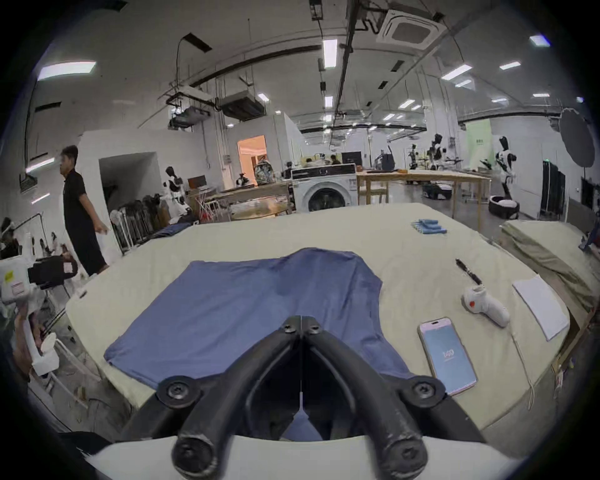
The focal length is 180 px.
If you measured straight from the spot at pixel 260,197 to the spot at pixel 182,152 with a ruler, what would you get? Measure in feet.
16.7
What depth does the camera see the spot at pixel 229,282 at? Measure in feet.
1.6
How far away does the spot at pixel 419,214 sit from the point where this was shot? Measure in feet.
2.7
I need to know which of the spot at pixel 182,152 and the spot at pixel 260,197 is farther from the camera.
spot at pixel 182,152
